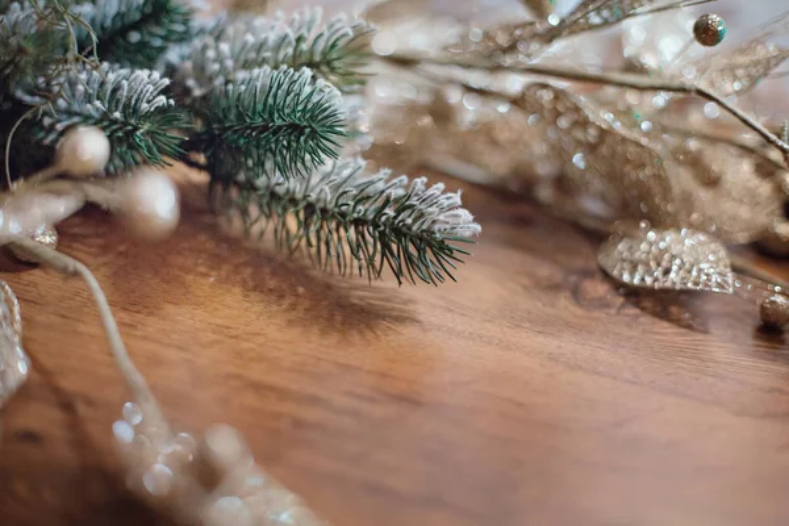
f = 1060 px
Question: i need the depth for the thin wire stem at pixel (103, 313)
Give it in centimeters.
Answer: 24.6 centimeters.

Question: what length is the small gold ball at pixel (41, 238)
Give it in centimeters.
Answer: I'd put the small gold ball at pixel (41, 238) at 1.3 centimeters.

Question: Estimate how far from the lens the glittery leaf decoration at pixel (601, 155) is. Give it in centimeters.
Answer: Estimated at 35.3 centimeters.

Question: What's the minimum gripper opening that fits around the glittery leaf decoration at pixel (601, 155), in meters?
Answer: Looks like 0.028 meters.

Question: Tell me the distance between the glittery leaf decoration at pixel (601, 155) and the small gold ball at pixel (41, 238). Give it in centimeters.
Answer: They're about 18.0 centimeters apart.

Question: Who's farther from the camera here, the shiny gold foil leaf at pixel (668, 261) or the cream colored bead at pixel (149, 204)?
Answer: Probably the shiny gold foil leaf.

